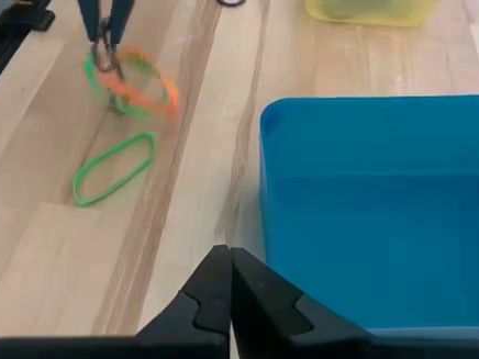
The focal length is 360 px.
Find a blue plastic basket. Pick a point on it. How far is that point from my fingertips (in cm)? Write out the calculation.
Where the fingertips would meet: pixel (231, 260), depth ~ 10.9 cm
Blue plastic basket: pixel (404, 177), depth ~ 25.2 cm
Forward = object depth - fingertip depth = 25.2 - 10.9 = 14.3 cm
Right of the fingertips ~ 13.7 cm
Down from the fingertips ~ -3.4 cm
Distance = sqrt(forward**2 + right**2 + down**2) = sqrt(14.3**2 + 13.7**2 + (-3.4)**2) = 20.1 cm
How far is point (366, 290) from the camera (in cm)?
21.3
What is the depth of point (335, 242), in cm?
23.0
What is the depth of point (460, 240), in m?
0.227
